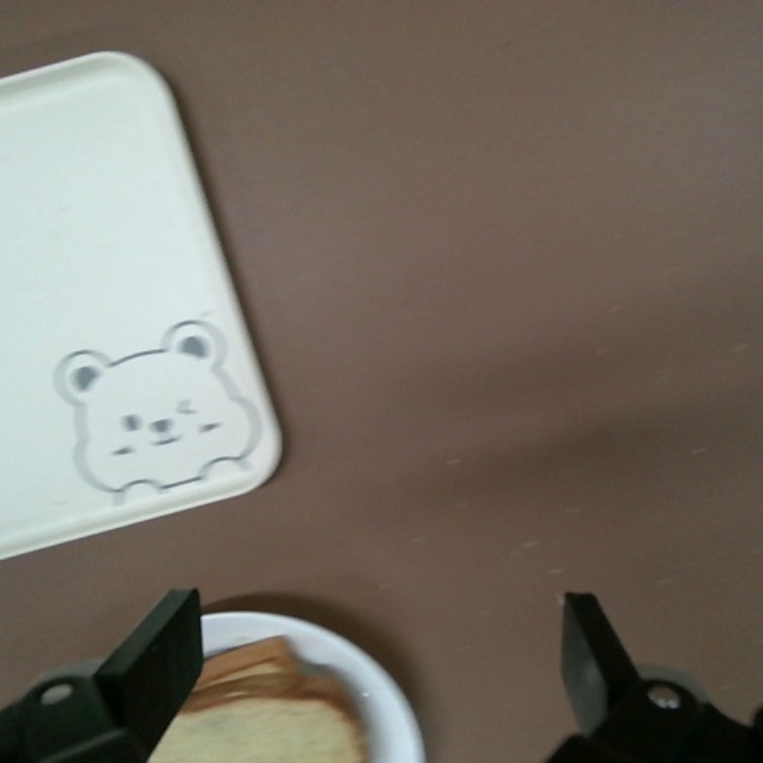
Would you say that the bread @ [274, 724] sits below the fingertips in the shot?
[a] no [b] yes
[b] yes
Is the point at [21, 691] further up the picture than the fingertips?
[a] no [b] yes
[a] no
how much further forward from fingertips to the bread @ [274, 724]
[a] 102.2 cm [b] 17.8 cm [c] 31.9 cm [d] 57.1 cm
[b] 17.8 cm
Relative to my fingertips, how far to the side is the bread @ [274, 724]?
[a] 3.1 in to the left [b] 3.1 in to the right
[a] 3.1 in to the left
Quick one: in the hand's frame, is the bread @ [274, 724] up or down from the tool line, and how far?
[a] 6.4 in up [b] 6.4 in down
[b] 6.4 in down
